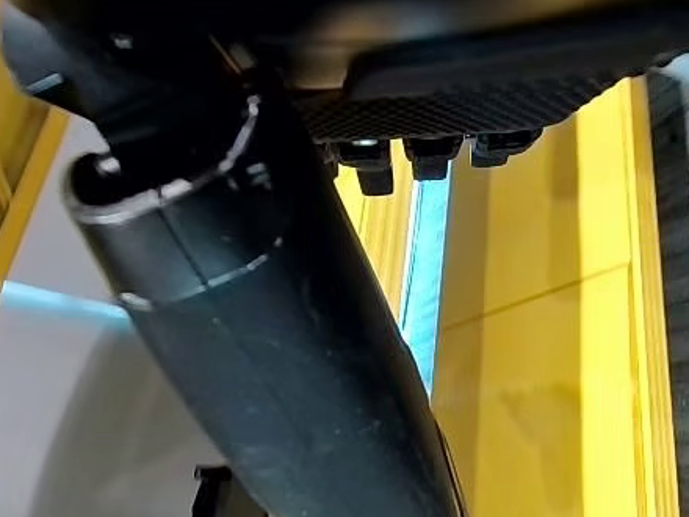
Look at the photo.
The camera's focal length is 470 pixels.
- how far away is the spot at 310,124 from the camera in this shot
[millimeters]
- Looks like 77 mm.
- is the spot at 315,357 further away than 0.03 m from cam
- Yes.
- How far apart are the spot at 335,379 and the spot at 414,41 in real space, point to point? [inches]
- Around 1.7 in.
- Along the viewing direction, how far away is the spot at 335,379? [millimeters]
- Close to 66 mm.
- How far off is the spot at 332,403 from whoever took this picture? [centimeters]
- It's 6.6 cm away.
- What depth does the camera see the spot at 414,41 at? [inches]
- Looks like 2.3 in.
